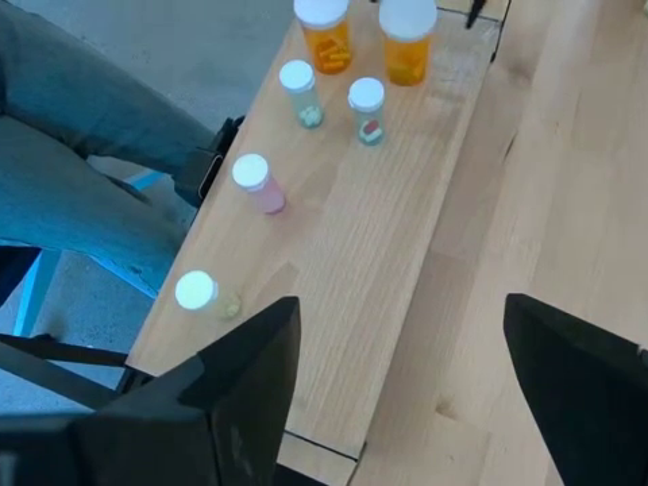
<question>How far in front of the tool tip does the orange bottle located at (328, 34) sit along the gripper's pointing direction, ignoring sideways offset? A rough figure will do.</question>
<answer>31 centimetres</answer>
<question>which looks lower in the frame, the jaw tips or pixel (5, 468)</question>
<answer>Pixel (5, 468)</answer>
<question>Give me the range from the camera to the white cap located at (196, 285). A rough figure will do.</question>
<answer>29 centimetres</answer>
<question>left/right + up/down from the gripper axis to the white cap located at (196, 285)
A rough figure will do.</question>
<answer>13 centimetres to the left, 8 centimetres down</answer>
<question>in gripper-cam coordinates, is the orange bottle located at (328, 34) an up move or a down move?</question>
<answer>Up</answer>
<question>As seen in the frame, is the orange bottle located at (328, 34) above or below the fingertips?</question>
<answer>Above</answer>
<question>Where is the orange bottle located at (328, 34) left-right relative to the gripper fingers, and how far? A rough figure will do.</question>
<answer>5 centimetres to the left</answer>
